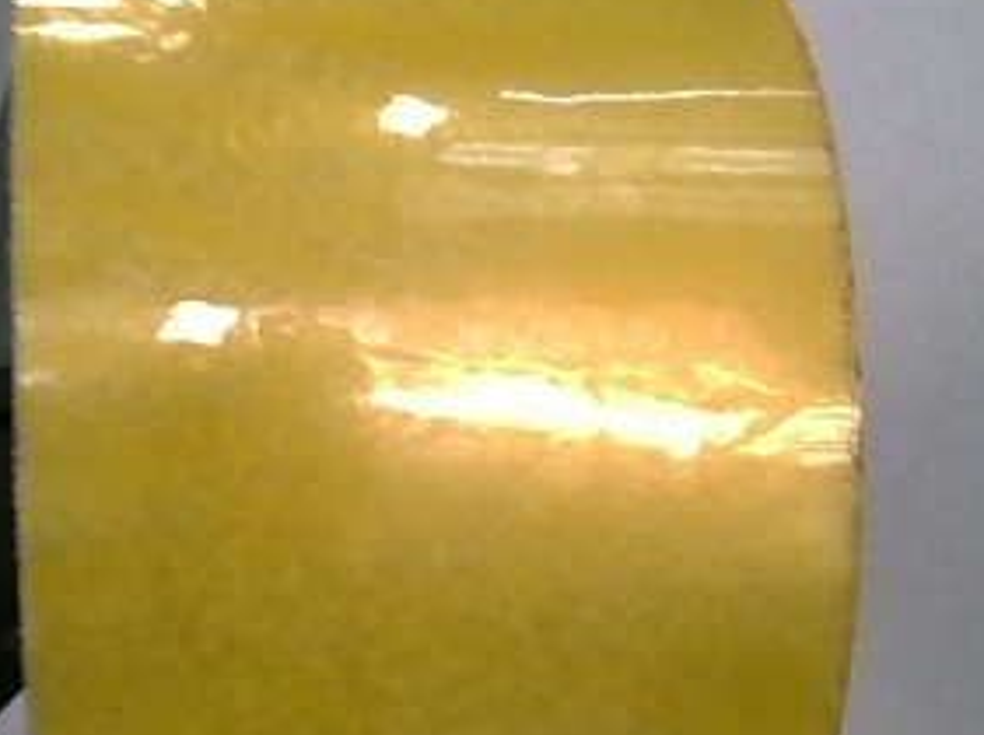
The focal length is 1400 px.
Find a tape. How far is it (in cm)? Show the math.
Pixel: (435, 295)
Edge pixels: (21, 452), (855, 438)
Apparent span = sqrt((855 - 21)^2 + (452 - 438)^2) = 834 px
Real span ≈ 4.7 cm
Depth = focal length * real span / apparent span = 1400 * 4.7 / 834 = 7.9 cm
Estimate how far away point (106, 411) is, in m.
0.075
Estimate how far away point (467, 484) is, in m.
0.077
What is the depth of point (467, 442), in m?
0.077
